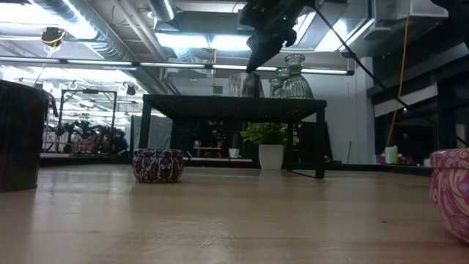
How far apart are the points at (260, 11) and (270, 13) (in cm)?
3.6
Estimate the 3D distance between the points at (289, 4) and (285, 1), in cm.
1.0
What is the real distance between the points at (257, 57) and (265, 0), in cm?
14.1
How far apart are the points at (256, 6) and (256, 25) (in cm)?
5.5
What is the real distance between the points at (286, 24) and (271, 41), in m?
0.058
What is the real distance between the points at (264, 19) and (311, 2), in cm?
11.8
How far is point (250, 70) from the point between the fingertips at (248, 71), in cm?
1.1
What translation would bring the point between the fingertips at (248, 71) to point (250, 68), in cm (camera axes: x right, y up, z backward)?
0.4, 0.4, 1.1
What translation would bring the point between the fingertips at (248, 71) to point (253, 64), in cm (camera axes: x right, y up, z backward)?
1.1, 1.1, 1.4
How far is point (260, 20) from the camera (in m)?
0.510
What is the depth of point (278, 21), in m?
0.450
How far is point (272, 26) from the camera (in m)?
0.449
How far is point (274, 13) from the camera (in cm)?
51.4
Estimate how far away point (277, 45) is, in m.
0.511
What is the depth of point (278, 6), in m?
0.522
